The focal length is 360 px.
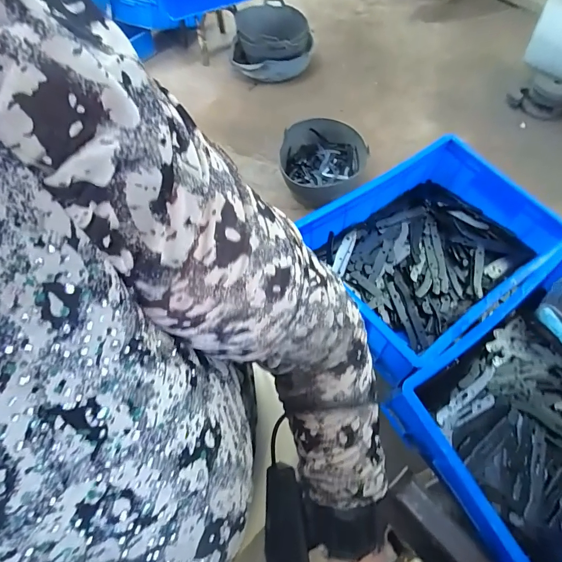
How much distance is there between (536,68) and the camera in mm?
1770

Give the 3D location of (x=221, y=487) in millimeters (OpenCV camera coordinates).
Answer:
(-29, 105, 195)

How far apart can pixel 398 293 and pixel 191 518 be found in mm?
538

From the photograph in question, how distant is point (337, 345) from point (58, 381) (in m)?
0.175

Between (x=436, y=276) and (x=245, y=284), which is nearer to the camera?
(x=245, y=284)

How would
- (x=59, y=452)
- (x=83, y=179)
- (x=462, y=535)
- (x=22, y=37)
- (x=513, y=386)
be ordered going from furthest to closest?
(x=513, y=386) → (x=462, y=535) → (x=59, y=452) → (x=83, y=179) → (x=22, y=37)

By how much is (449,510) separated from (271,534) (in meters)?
0.319

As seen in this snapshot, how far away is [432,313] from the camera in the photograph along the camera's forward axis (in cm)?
63.9

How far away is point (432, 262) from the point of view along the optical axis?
670 millimetres

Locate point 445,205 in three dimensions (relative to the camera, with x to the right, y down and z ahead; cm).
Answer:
(35.3, -16.2, 74.1)

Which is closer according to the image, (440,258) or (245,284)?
(245,284)

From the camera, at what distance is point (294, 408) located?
0.937 ft

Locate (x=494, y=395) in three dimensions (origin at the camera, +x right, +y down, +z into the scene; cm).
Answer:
(32.9, 17.3, 54.5)

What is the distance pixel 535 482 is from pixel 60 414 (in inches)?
24.28

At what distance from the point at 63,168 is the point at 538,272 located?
653 millimetres

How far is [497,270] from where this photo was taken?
640mm

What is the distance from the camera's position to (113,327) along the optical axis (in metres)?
0.139

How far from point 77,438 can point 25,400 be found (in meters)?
0.025

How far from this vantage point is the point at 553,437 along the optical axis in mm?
521

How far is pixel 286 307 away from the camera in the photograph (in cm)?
21.7

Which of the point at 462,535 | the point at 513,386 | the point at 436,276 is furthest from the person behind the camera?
the point at 436,276

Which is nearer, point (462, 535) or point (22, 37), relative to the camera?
point (22, 37)

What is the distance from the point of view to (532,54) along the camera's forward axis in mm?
1768
